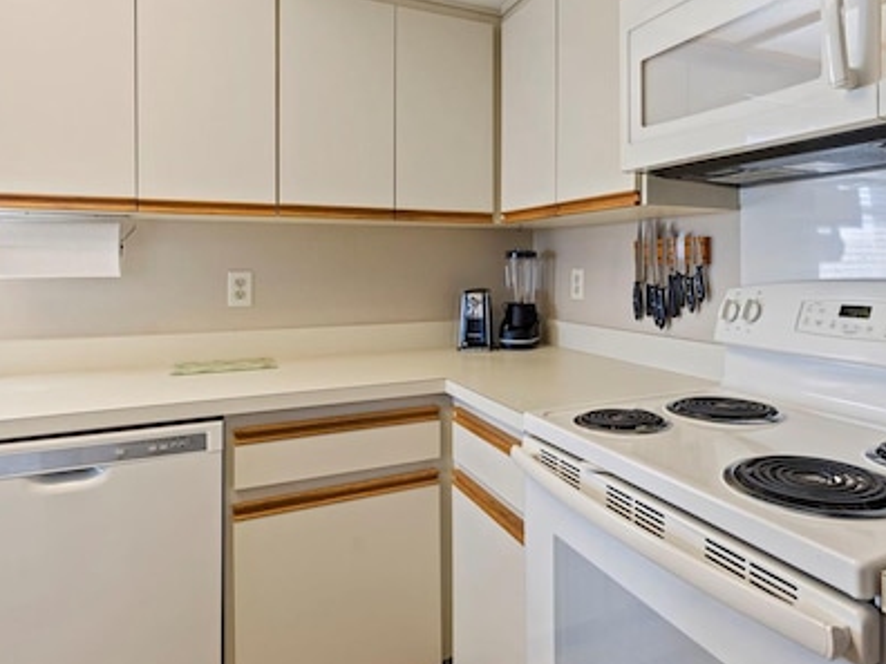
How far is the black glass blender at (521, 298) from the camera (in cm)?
241.7
